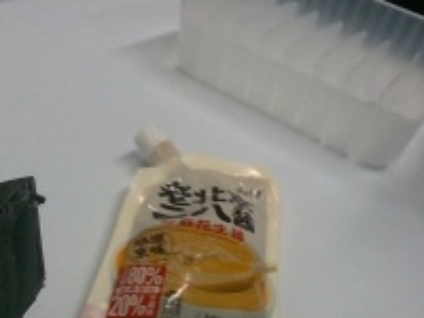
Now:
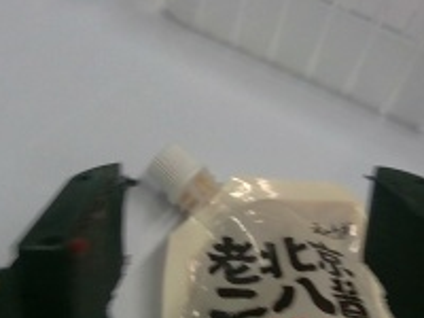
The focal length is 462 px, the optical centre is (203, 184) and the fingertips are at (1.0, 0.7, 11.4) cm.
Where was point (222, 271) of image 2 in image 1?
[167, 196]
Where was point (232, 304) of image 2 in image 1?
[168, 212]
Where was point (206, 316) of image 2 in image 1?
[149, 214]
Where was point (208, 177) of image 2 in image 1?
[171, 146]
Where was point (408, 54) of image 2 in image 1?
[332, 98]
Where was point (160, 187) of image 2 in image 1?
[140, 151]
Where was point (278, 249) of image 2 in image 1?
[207, 191]
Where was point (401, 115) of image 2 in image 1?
[335, 145]
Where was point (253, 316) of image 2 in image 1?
[178, 217]
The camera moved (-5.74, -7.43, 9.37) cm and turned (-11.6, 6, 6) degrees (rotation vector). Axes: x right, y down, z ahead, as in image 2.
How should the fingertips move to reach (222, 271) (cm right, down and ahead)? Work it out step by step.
In image 1: (167, 196)
Lens distortion: small
With the camera's turn undone = (167, 196) rotated by (11.6, -6, -6) degrees = (113, 108)
Shift in y = 108 - 271 = -163 px
Pixels from centre = 108 - 184 = -76 px
Depth = (focal length · move down - pixels from centre · move ahead) / shift = (462 · (-7.43) - (-76) · 9.37) / (-163) = (-3432.66 - (-712.12)) / (-163) = -2720.54 / (-163) = 16.7 cm
Right of the camera = (x - centre x) · depth / focal length = (222 - 203) · 16.7 / 462 = 0.7 cm
Down from the camera = (y - centre y) · depth / focal length = (271 - 184) · 16.7 / 462 = 3.1 cm
From the fingertips = (right, down, depth) - fingertips = (0.7, 3.1, 16.7) - (1.0, 0.7, 11.4) = (-0.3, 2.4, 5.3) cm
Between the fingers? no
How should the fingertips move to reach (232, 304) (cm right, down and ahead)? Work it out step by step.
In image 1: (168, 212)
Lens distortion: small
With the camera's turn undone = (168, 212) rotated by (11.6, -6, -6) degrees = (116, 124)
Shift in y = 124 - 304 = -180 px
Pixels from centre = 124 - 184 = -60 px
Depth = (focal length · move down - pixels from centre · move ahead) / shift = (462 · (-7.43) - (-60) · 9.37) / (-180) = (-3432.66 - (-562.2)) / (-180) = -2870.46 / (-180) = 15.9 cm
Right of the camera = (x - centre x) · depth / focal length = (232 - 203) · 15.9 / 462 = 1.0 cm
Down from the camera = (y - centre y) · depth / focal length = (304 - 184) · 15.9 / 462 = 4.1 cm
From the fingertips = (right, down, depth) - fingertips = (1.0, 4.1, 15.9) - (1.0, 0.7, 11.4) = (0.0, 3.4, 4.5) cm
Between the fingers? no
